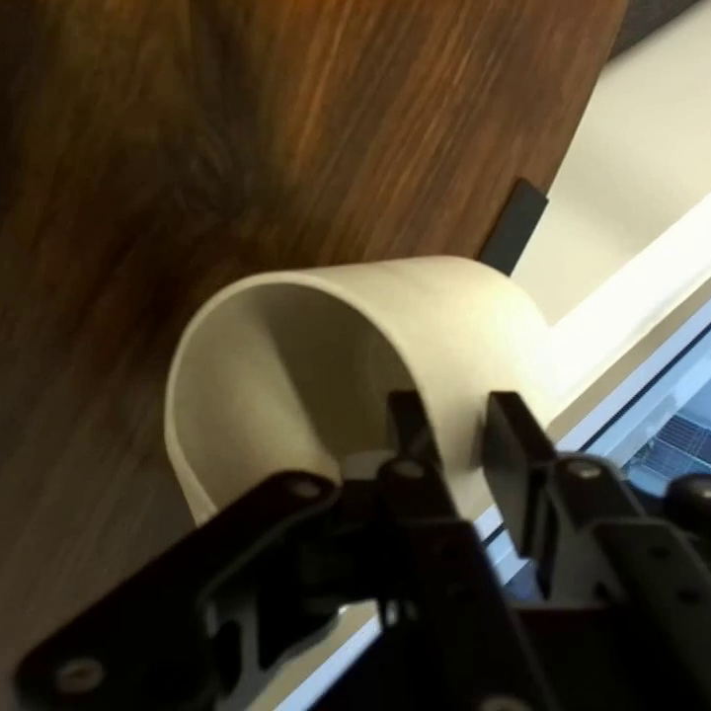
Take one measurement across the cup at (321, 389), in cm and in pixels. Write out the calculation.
Actual span ≈ 10.2 cm
Edge pixels: (166, 394), (548, 384)
Apparent span = sqrt((548 - 166)^2 + (394 - 384)^2) = 382 px
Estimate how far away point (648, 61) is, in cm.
110.4
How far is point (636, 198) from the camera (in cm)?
87.9
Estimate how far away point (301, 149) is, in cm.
22.0
